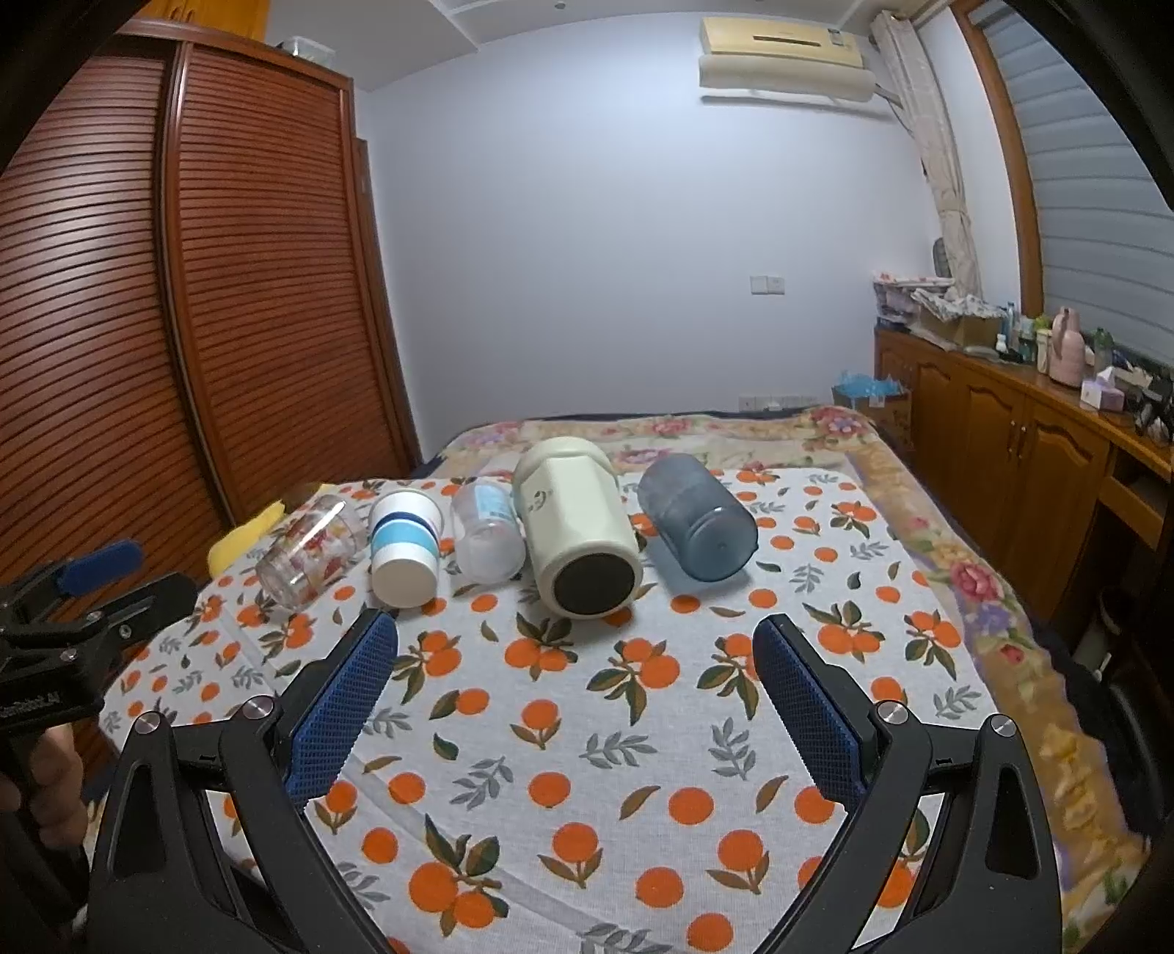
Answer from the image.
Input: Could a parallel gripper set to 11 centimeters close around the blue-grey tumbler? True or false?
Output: true
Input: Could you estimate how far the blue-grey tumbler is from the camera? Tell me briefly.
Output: Estimated at 30.3 centimeters.
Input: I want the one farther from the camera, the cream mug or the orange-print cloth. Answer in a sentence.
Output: The cream mug is deeper.
